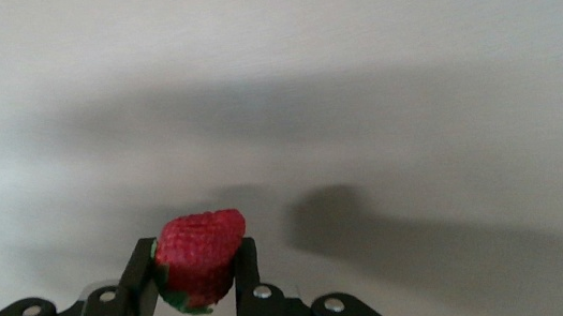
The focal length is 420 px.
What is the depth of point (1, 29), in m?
0.295
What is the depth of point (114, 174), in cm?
25.5
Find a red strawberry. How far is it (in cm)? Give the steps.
Position in the image: (201, 256)
Opposite edges: (180, 310), (206, 211)
Apparent size = sqrt((206 - 180)^2 + (310 - 211)^2) = 102 px
Physical size ≈ 3.5 cm
Distance from the camera = focal length * physical size / apparent size = 420 * 3.5 / 102 = 14.4 cm
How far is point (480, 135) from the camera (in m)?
0.153
